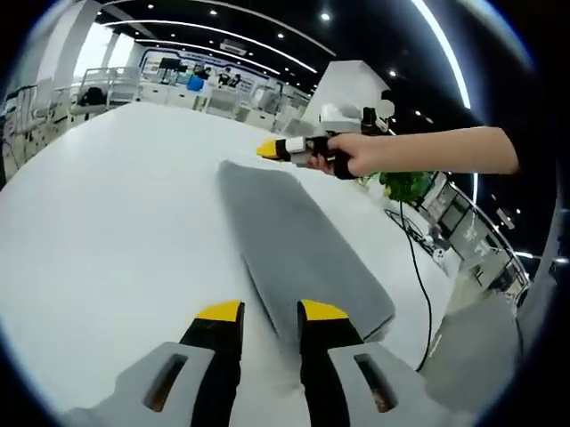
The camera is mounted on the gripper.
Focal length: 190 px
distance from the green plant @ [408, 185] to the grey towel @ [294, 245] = 28.2 in.
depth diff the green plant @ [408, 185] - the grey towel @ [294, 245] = 16.8 in.
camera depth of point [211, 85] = 95.8 in.
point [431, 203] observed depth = 187.6 in.
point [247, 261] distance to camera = 7.9 in.
